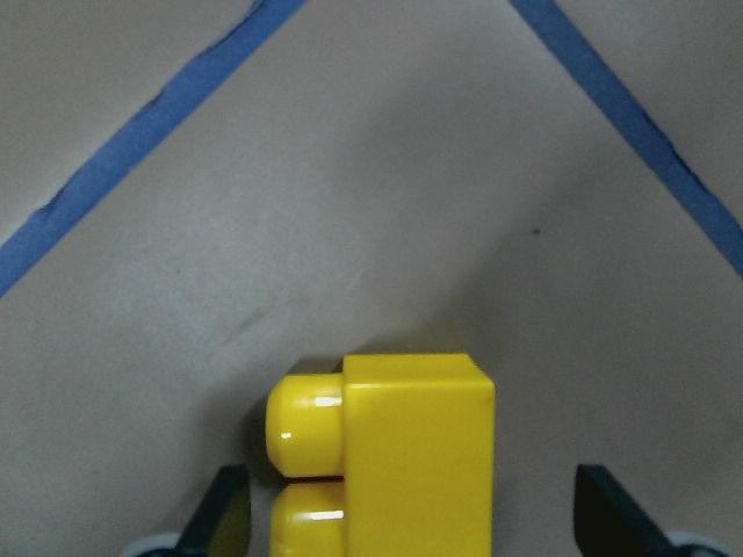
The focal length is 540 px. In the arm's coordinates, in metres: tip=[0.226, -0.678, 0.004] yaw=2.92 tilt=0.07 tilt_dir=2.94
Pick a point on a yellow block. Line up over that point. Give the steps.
Yellow block: pixel (406, 434)
Where the gripper would land: (416, 473)
Offset right in the image ≈ -0.006 m
Offset up in the image ≈ 0.022 m
Image right, in the arm's axes = (cos(yaw), sin(yaw)) = (cos(2.92), sin(2.92)) = (-0.976, 0.220)
Image up, in the arm's axes = (-sin(yaw), cos(yaw)) = (-0.220, -0.976)
Move = offset right × image right + offset up × image up = -0.006 × (-0.976, 0.220) + 0.022 × (-0.220, -0.976) = (0.001, -0.023) m
New position = tip + move = (0.226, -0.678) + (0.001, -0.023) = (0.227, -0.701) m
Distance to move = √(0.001² + (-0.023)²) = 0.023 m
Lined up before the move (within 0.02 m)? 0.023 ≥ 0.02, so no
